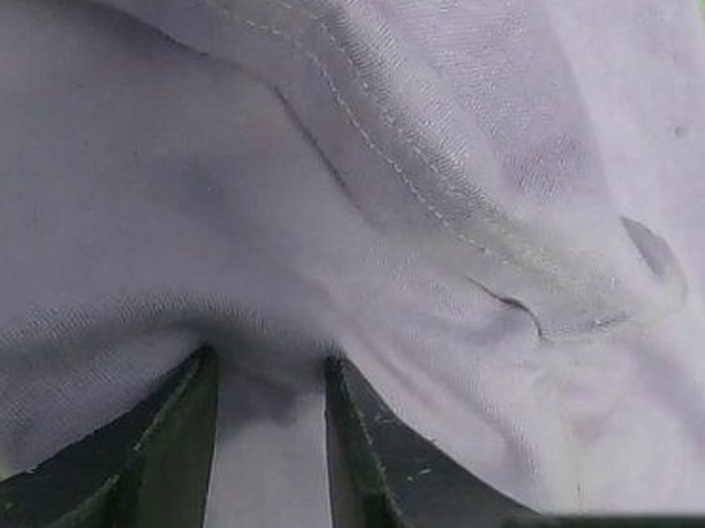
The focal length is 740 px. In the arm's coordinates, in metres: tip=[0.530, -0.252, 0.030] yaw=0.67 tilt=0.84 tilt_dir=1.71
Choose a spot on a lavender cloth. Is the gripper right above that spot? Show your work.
Lavender cloth: pixel (69, 103)
Where the gripper would land: (263, 369)
Gap right in the image ≈ -0.037 m
Gap up in the image ≈ 0.051 m
Image right, in the arm's axes = (cos(yaw), sin(yaw)) = (cos(0.67), sin(0.67)) = (0.784, 0.621)
Image up, in the arm's axes = (-sin(yaw), cos(yaw)) = (-0.621, 0.784)
Move = gap right × image right + gap up × image up = -0.037 × (0.784, 0.621) + 0.051 × (-0.621, 0.784) = (-0.061, 0.017) m
New position = tip + move = (0.530, -0.252) + (-0.061, 0.017) = (0.469, -0.235) m
Length of the move = √((-0.061)² + 0.017²) = 0.063 m
Lined up (within 0.02 m)? 0.063 ≥ 0.02, so no
